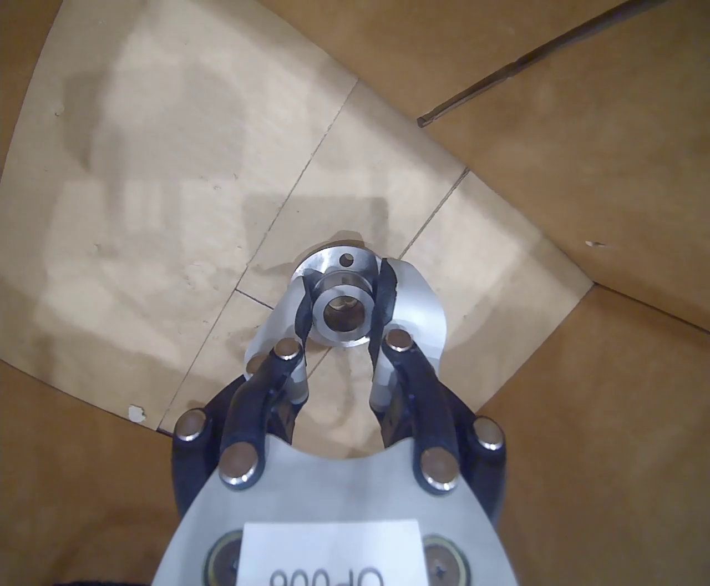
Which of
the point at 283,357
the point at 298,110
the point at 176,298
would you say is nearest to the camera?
the point at 283,357

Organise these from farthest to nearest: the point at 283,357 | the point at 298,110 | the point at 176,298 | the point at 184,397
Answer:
the point at 184,397 → the point at 176,298 → the point at 298,110 → the point at 283,357

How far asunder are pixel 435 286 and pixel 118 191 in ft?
0.503

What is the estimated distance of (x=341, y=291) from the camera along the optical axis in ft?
0.375

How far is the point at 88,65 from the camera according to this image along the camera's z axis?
0.092 metres

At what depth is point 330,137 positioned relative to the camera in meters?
0.110

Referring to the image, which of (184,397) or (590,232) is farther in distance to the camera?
(184,397)

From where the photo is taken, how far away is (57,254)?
118mm

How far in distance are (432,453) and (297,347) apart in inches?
1.94

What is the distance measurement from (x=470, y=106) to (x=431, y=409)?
8.8cm

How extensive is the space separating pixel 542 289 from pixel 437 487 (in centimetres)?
13.9

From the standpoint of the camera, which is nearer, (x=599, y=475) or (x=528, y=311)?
(x=599, y=475)

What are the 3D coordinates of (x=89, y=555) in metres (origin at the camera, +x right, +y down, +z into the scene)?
(-0.106, 0.112, 0.096)

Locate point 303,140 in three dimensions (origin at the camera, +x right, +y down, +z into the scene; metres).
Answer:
(-0.017, -0.061, 0.110)

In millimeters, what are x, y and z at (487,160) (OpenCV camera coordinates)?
(56, -49, 100)

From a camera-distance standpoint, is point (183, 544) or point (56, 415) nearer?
point (183, 544)

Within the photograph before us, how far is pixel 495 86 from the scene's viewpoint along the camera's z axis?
0.062 metres

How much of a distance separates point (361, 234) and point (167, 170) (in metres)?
0.088

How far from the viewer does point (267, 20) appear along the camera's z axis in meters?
0.093

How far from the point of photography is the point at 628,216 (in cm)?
7.2

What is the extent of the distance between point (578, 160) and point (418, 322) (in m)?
0.068

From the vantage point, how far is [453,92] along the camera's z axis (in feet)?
0.246

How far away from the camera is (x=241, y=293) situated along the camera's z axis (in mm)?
133
